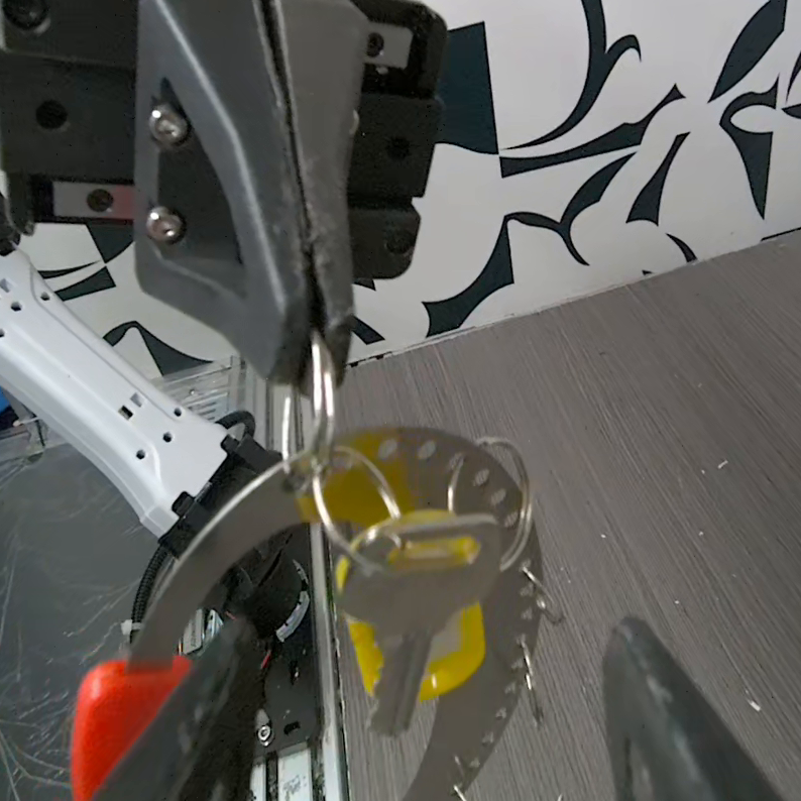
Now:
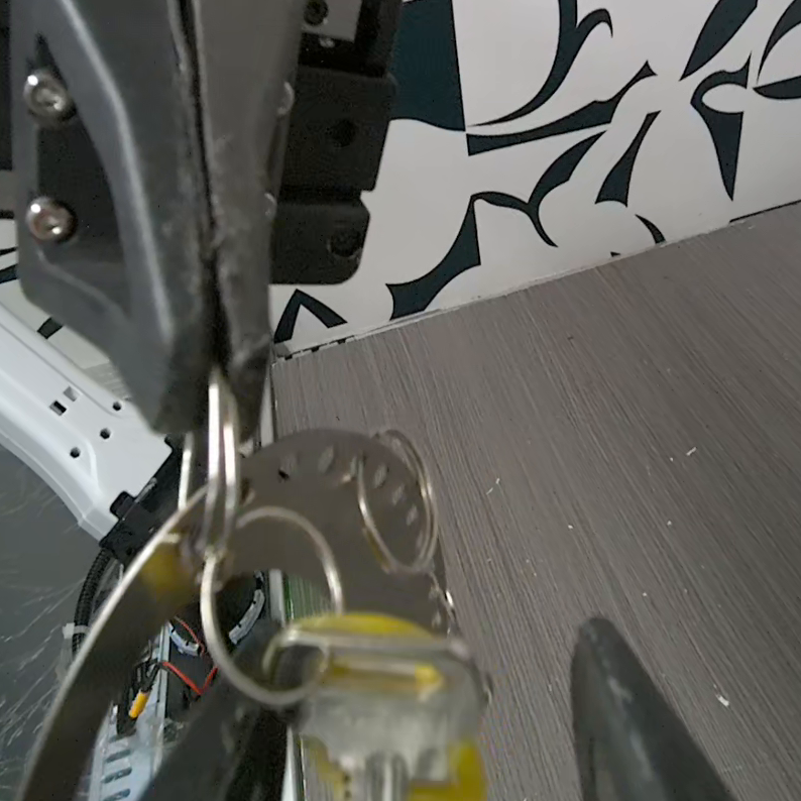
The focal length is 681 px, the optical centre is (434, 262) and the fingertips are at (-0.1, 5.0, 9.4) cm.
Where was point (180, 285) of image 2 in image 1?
[288, 270]
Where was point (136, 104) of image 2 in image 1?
[247, 132]
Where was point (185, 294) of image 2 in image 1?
[292, 276]
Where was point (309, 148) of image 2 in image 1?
[369, 161]
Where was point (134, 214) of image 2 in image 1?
[250, 217]
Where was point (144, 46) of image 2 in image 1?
[251, 87]
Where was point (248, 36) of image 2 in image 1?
[326, 75]
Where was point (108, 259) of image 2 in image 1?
[212, 256]
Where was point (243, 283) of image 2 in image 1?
[333, 269]
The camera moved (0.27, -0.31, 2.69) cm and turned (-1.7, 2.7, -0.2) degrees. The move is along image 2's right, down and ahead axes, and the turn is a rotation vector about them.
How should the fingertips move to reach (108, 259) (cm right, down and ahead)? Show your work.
Match in image 1: (212, 256)
Lens distortion: small
Without the rotation = (212, 256) rotated by (1.7, -2.7, 0.2) degrees = (176, 235)
Disparity in x = 176 − 108 = 68 px
Pixels from centre = 176 − 434 = -258 px
Depth = (focal length × move right − pixels from centre × move ahead) / disparity = (681 × 0.27 − (-258) × 2.69) / 68 = (183.87 − (-694.02)) / 68 = 877.89 / 68 = 12.9 cm
Right of the camera = (x − centre x) × depth / focal length = (108 − 434) × 12.9 / 681 = -6.2 cm
Down from the camera = (y − centre y) × depth / focal length = (259 − 262) × 12.9 / 681 = -0.1 cm
Offset = (right, down, depth) − fingertips = (-6.2, -0.1, 12.9) − (-0.1, 5.0, 9.4) = (-6.1, -5.1, 3.5) cm
If I closed now, would that point be between the fingertips? no
